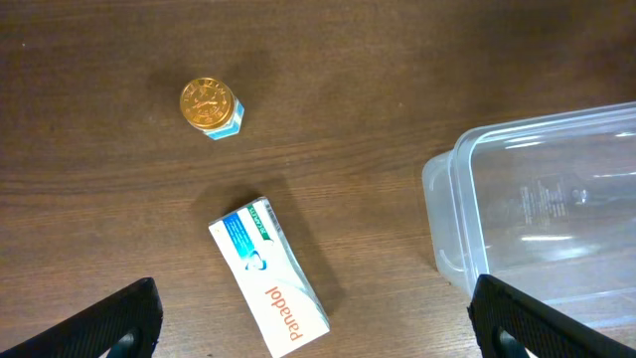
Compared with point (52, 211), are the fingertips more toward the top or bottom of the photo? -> The fingertips are closer to the bottom edge than point (52, 211).
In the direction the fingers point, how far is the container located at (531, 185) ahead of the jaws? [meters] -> That'd be 0.20 m.
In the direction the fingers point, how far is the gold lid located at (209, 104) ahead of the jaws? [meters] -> That'd be 0.17 m.
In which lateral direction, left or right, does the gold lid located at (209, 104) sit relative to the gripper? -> Easy: left.
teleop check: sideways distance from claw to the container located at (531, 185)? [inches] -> From here, 8 in to the right.
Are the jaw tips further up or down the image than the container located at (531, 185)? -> In the image, the jaw tips appear further down.
